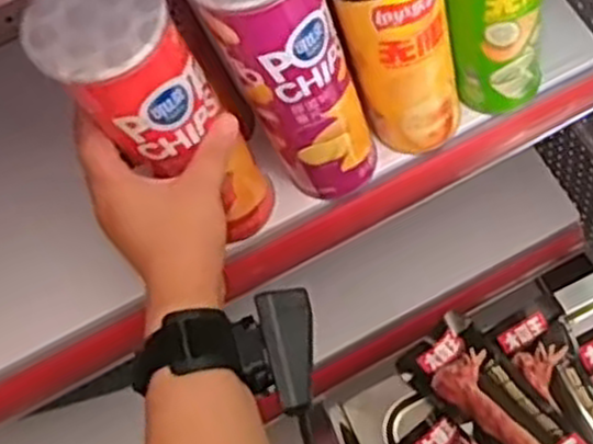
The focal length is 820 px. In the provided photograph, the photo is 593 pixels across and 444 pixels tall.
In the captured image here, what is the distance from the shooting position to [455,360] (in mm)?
689

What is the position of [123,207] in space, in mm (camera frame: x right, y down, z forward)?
(-90, -6, 486)

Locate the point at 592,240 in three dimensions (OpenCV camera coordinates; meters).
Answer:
(0.458, 0.026, 1.211)

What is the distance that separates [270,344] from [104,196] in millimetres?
122

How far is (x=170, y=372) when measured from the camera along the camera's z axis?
0.441 metres

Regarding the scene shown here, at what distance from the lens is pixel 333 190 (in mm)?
611

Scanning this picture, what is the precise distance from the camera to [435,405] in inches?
27.33

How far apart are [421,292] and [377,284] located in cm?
5.6

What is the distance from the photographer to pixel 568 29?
63.7 cm

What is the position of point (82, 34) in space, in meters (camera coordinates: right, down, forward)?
(-0.101, -0.092, 0.455)

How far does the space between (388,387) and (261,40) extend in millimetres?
375

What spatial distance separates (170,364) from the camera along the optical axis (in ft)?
1.446

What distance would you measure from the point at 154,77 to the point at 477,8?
0.666 ft

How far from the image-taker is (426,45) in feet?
1.699

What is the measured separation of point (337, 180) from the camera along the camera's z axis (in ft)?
1.989

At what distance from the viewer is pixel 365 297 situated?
82.1 centimetres
